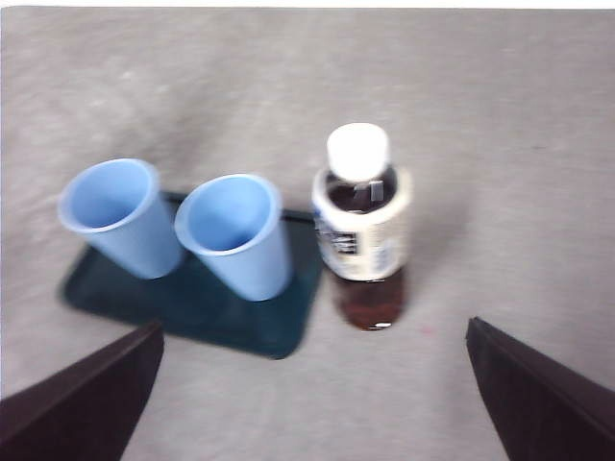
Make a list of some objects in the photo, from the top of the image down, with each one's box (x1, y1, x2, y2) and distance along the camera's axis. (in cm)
- brown bottle: [312, 123, 410, 330], 25.8 cm
- light blue cup: [59, 158, 184, 279], 43.0 cm
- light blue cup: [175, 174, 292, 302], 41.2 cm
- dark green tray: [62, 210, 322, 359], 42.9 cm

